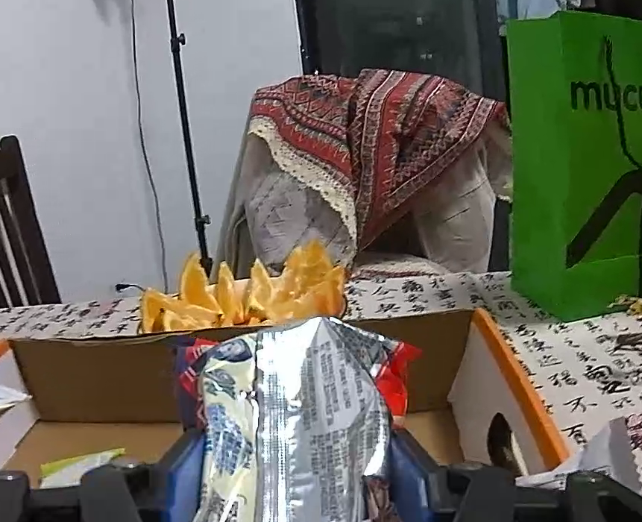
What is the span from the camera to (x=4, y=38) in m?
1.066

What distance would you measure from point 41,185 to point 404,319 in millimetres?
1180

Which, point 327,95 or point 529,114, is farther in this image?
point 327,95

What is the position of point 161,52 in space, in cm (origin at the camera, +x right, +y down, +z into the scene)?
(-49.1, -66.2, 160.7)

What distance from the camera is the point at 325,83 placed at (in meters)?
1.176

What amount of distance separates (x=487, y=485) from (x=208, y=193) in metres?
1.710

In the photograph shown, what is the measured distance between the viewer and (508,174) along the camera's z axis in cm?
120.4

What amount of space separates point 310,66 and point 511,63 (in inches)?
57.62

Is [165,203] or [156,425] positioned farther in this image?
[165,203]

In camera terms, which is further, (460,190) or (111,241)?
(111,241)

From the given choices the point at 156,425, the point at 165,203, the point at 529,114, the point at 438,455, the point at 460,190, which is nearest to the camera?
the point at 438,455

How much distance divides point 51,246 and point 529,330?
3.841ft

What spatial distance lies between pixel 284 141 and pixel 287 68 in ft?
2.597

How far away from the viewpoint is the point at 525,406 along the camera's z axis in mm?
232

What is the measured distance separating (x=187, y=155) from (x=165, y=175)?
110mm

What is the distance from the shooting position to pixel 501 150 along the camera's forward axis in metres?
1.153

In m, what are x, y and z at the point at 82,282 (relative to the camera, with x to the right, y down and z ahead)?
(-0.646, 0.052, 1.410)

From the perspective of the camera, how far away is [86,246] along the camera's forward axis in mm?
1456

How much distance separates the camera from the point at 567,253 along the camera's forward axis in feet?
1.477

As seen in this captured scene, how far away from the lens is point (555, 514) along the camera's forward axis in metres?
0.082

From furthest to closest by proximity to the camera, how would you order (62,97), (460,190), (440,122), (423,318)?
(62,97), (460,190), (440,122), (423,318)

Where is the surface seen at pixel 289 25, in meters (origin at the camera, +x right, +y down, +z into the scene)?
(-0.100, -0.802, 1.767)

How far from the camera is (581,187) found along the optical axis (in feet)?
1.430
